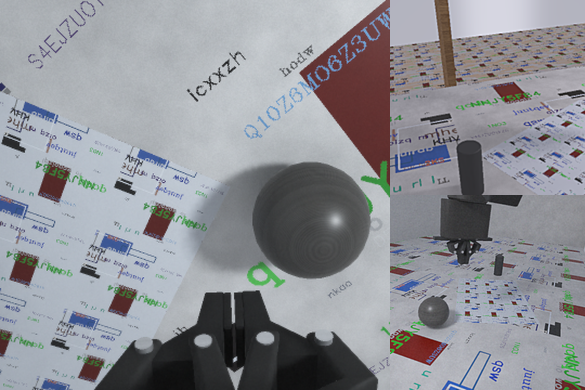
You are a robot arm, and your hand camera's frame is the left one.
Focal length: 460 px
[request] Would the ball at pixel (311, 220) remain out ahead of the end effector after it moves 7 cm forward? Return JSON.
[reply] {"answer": true}
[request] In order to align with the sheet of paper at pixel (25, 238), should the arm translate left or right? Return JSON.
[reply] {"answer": "left"}
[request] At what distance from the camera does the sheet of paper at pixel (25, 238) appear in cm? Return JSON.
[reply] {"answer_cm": 29.5}
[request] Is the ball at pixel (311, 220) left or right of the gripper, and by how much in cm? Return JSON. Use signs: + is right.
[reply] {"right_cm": 4.1}
